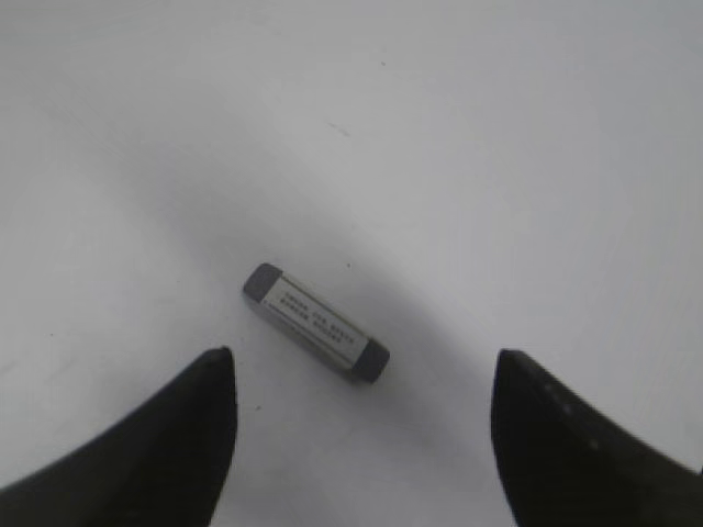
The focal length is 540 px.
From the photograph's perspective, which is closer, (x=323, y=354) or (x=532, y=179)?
(x=323, y=354)

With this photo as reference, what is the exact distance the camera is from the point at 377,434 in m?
0.22

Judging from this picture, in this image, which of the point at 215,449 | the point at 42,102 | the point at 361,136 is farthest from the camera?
the point at 361,136

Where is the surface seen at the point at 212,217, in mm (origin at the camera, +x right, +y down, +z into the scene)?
(-57, -11, 222)

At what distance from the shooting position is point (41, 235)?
0.669ft

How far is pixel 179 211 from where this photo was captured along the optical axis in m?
0.22

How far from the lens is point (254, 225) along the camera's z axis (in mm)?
226

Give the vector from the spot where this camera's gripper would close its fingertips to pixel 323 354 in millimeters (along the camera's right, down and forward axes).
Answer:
(-14, 13, 100)

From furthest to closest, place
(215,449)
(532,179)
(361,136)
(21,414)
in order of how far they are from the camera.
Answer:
(532,179) → (361,136) → (21,414) → (215,449)

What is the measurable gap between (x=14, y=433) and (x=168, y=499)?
14.1cm

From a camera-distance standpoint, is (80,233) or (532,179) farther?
(532,179)

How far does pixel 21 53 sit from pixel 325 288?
0.15 metres

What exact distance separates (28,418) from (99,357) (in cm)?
3.0

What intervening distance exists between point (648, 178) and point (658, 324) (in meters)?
0.08

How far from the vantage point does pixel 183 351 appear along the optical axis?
0.21 metres

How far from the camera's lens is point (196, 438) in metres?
0.09

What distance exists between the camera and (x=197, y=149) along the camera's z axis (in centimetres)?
22.6

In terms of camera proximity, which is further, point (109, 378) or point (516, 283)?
point (516, 283)

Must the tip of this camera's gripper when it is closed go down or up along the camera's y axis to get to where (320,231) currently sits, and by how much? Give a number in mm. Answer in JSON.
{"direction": "up", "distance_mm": 37}

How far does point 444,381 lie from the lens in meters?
0.24

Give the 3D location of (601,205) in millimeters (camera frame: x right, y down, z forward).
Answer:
(128, -19, 278)

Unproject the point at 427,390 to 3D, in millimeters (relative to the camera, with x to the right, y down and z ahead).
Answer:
(33, 63, 233)

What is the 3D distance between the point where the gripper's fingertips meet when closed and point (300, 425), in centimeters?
10.6

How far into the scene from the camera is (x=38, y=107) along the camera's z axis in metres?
0.21

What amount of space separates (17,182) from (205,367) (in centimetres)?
14.7

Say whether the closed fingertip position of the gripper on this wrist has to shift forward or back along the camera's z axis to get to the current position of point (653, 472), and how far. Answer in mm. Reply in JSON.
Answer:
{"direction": "back", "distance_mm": 47}

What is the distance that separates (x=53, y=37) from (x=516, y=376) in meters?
0.22
